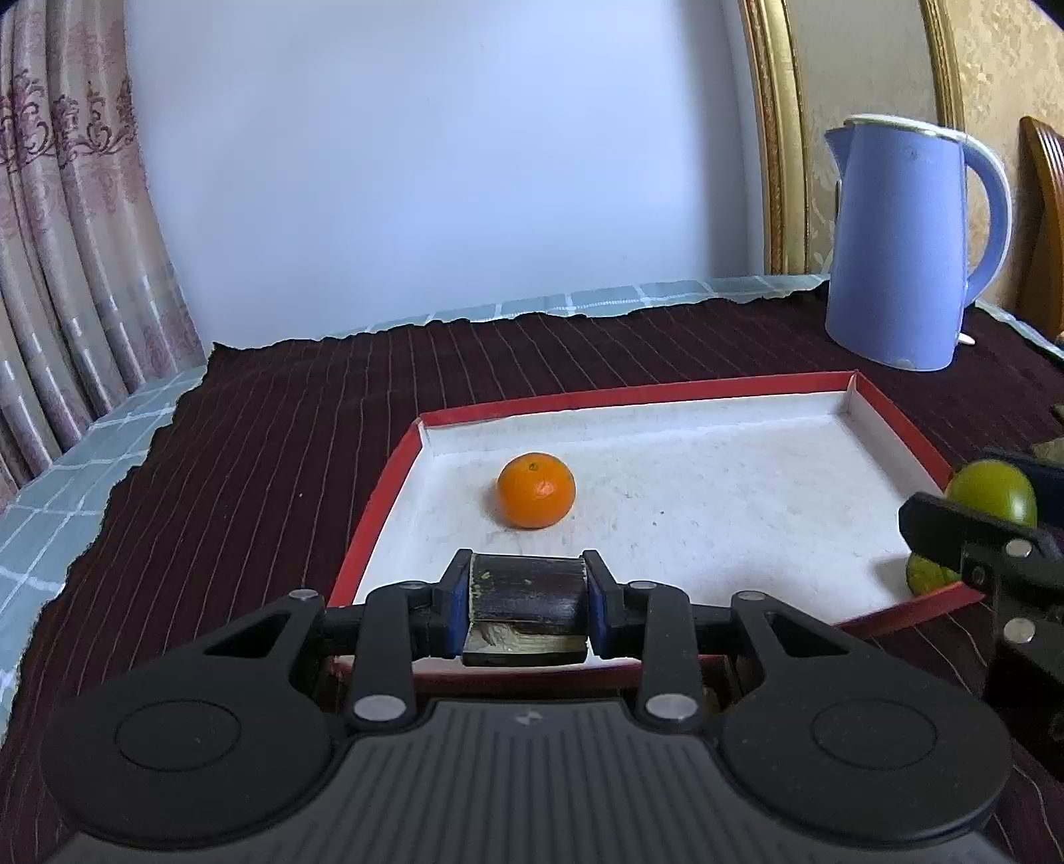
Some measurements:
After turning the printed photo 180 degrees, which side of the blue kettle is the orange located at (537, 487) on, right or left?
right
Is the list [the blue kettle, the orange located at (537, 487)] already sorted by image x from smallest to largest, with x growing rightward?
no
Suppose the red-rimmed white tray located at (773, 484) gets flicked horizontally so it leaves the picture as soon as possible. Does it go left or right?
right
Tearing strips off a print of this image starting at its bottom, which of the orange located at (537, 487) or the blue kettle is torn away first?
the orange
